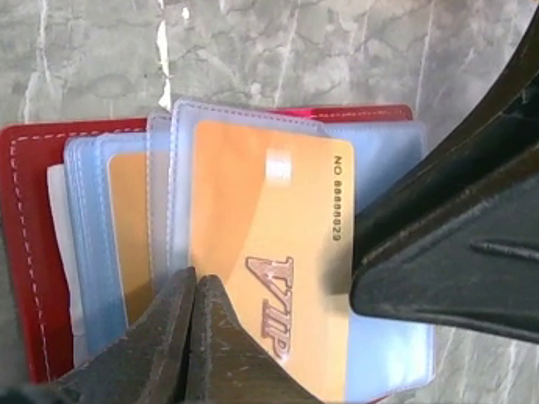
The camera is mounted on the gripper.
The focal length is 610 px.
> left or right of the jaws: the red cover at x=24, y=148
left
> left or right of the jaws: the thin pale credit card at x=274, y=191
right
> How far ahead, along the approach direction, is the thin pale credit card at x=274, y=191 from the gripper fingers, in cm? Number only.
2.9
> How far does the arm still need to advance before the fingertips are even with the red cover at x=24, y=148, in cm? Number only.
1.3
